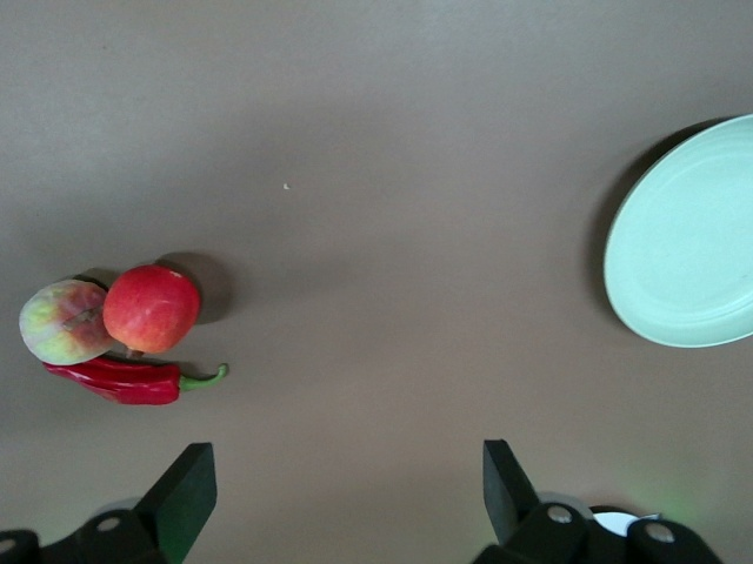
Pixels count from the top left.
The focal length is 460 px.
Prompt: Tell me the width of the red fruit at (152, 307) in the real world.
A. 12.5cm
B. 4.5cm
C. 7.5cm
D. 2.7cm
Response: C. 7.5cm

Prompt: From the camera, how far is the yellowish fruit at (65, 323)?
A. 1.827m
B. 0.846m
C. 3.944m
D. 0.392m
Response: D. 0.392m

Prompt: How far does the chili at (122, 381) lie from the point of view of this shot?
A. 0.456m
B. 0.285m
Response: A. 0.456m

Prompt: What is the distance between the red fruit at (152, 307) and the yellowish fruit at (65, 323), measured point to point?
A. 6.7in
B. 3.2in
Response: B. 3.2in

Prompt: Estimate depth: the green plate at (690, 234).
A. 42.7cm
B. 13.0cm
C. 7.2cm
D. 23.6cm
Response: A. 42.7cm

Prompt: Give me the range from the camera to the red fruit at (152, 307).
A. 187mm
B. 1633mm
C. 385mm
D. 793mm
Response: C. 385mm

